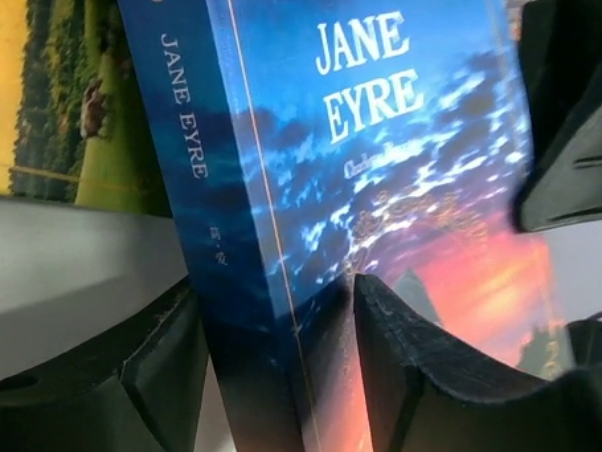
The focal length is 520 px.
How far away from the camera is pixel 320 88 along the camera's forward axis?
0.129 meters

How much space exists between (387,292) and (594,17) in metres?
0.193

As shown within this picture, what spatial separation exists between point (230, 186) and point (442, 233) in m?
0.087

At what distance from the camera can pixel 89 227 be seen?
13.9 centimetres

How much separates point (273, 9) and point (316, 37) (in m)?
0.016

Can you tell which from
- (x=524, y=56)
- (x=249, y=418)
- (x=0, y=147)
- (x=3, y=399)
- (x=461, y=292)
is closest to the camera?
(x=3, y=399)

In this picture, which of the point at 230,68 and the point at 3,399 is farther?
the point at 230,68

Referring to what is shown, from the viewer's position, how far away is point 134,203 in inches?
5.29

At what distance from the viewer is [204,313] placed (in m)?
0.128

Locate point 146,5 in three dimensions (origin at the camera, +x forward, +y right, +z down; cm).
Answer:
(10.7, -3.2, -4.5)

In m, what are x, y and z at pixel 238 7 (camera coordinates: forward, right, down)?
(0.108, -0.013, -0.046)

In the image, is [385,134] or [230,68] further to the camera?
[385,134]

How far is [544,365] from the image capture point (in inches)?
8.96

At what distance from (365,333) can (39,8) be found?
3.95 inches

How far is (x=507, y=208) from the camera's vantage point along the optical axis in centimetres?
20.3

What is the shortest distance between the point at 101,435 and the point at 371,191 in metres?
0.098

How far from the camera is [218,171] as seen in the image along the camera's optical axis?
0.113 m

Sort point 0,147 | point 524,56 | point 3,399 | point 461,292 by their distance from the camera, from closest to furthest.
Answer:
point 3,399, point 0,147, point 461,292, point 524,56

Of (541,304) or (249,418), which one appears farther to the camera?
(541,304)

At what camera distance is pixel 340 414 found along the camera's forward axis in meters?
0.139

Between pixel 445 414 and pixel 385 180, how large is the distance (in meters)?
0.097

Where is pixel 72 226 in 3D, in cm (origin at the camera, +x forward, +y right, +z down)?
(13.4, -5.9, 0.0)

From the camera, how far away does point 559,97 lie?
0.787ft
